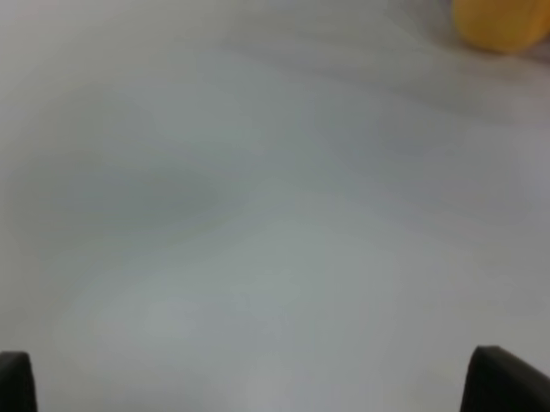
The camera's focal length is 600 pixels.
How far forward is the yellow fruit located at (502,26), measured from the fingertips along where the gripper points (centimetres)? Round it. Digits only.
37

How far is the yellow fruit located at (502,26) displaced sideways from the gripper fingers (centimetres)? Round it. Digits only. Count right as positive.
19

